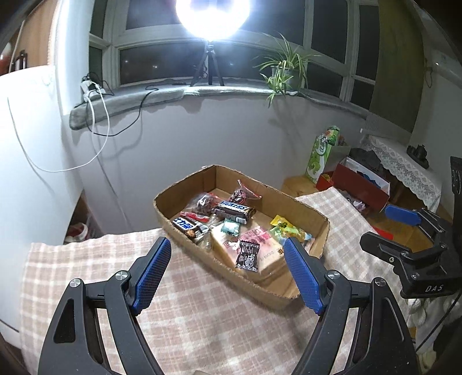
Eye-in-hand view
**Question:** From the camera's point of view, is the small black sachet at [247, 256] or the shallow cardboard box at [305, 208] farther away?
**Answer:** the shallow cardboard box

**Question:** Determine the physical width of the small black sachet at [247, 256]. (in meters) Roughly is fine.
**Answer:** ~0.02 meters

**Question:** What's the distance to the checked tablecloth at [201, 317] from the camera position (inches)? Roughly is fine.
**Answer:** ~7 inches

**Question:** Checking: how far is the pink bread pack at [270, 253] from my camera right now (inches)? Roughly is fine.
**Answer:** ~9 inches

